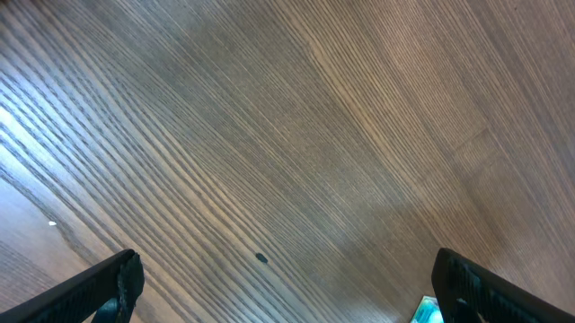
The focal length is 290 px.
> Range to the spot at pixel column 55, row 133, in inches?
Around 8.3 in
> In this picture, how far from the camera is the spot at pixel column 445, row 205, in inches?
Around 11.2 in
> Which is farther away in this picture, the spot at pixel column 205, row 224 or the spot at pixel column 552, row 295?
The spot at pixel column 552, row 295
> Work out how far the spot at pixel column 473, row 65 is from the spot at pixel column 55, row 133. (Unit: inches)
Around 13.6 in
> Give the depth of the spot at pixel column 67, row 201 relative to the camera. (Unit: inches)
Around 8.8 in
